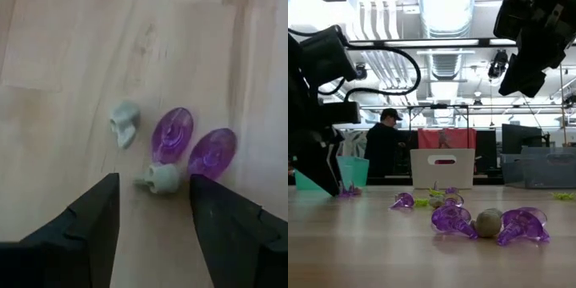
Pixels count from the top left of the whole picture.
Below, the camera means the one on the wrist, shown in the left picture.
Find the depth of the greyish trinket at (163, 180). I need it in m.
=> roughly 0.107m
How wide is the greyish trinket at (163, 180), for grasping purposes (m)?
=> roughly 0.011m
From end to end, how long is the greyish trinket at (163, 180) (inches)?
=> roughly 0.7in
